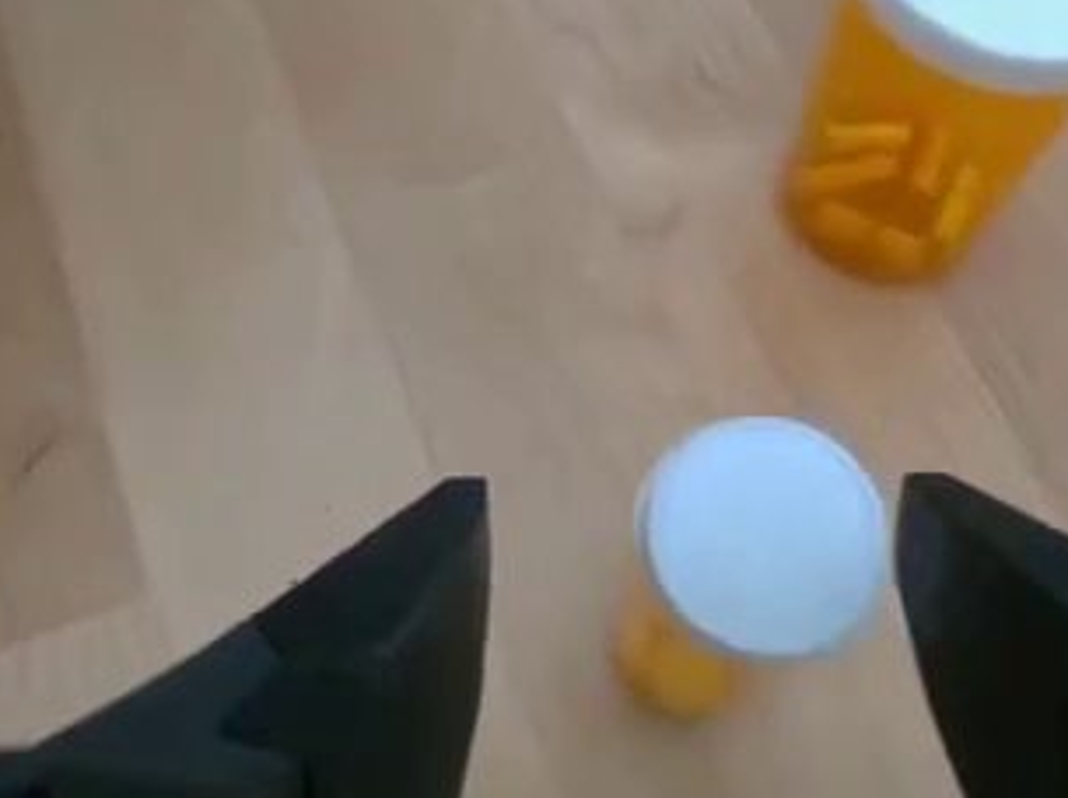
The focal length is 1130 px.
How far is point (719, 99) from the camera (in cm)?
21.9
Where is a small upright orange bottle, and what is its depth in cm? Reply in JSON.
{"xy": [751, 558], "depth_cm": 11.5}
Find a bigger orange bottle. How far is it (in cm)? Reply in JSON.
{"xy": [968, 40], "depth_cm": 14.4}
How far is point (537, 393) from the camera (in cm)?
18.8
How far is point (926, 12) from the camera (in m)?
0.145
